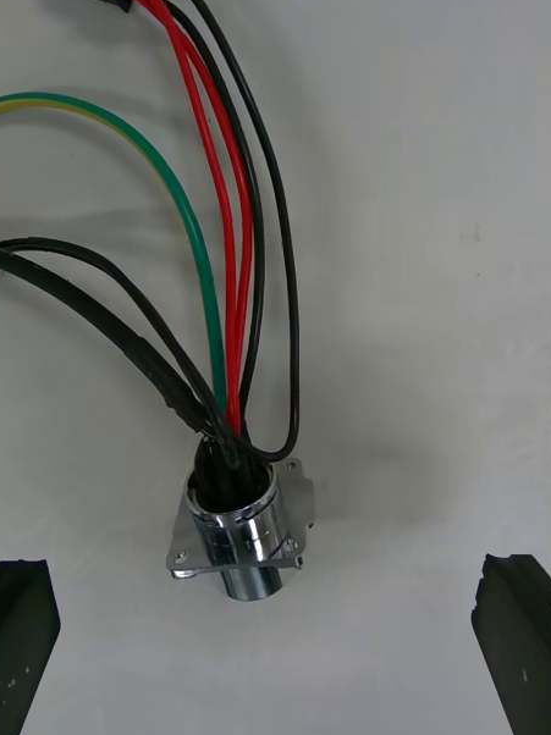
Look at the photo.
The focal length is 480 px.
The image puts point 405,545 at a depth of 0.135 metres.
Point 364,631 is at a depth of 0.142 metres.
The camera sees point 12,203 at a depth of 0.136 metres.
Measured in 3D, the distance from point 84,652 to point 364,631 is 0.093 metres.
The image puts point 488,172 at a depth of 0.115 metres.
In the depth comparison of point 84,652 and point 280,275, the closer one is point 280,275.
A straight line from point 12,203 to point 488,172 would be 0.129 metres long.
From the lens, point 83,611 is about 0.158 metres away.
